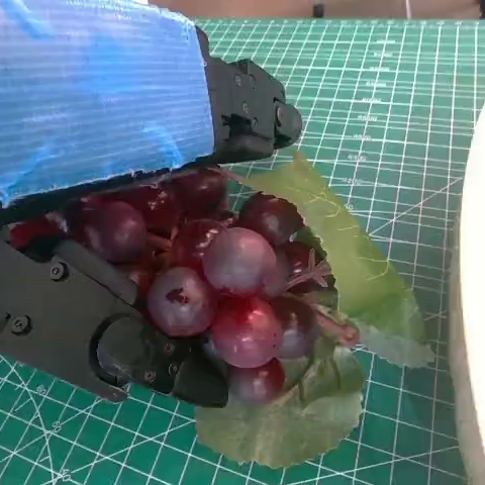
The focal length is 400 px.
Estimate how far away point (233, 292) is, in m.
0.107
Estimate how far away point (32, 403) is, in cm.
14.2
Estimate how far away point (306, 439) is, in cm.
12.0
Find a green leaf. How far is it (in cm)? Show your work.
Pixel: (282, 433)
Endpoints: (222, 452), (363, 372)
Apparent size = sqrt((363 - 222)^2 + (452 - 372)^2) = 162 px
True size: about 5.2 cm
Distance from the camera = focal length * true size / apparent size = 400 * 5.2 / 162 = 12.8 cm
